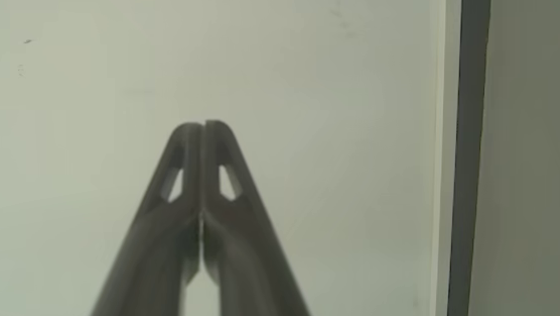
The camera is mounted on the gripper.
Comparing pixel (x=392, y=21) and pixel (x=422, y=192), the more distant object is pixel (x=422, y=192).
The range from the camera to pixel (x=420, y=82) is 0.693m.
Relative to the camera, pixel (x=401, y=159) sits at a depth of 0.742m.
